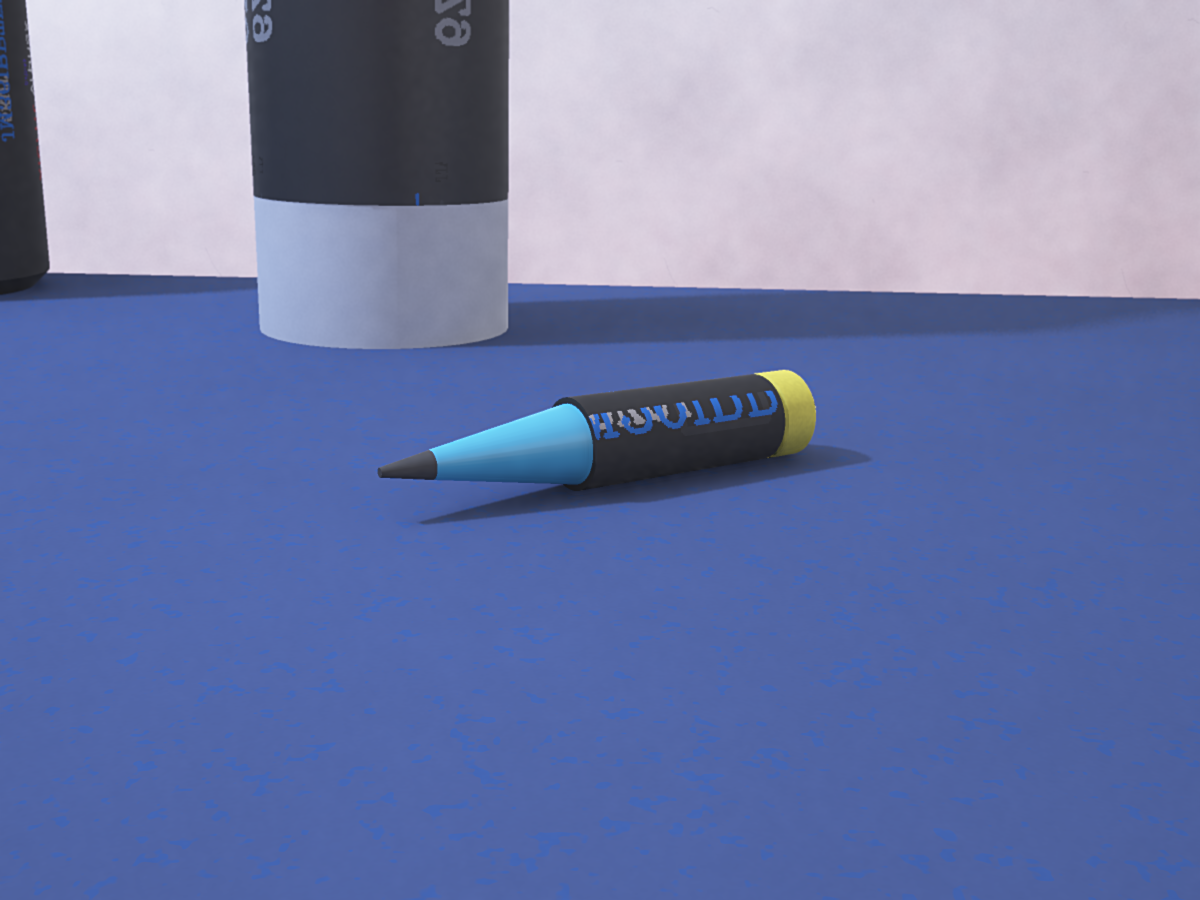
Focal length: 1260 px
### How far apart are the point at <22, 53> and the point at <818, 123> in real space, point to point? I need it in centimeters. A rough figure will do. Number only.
39

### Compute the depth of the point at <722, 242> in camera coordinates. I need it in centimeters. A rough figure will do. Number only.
68

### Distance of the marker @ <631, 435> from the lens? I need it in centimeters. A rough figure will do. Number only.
23

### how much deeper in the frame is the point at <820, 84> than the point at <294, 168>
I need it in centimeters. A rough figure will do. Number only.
30

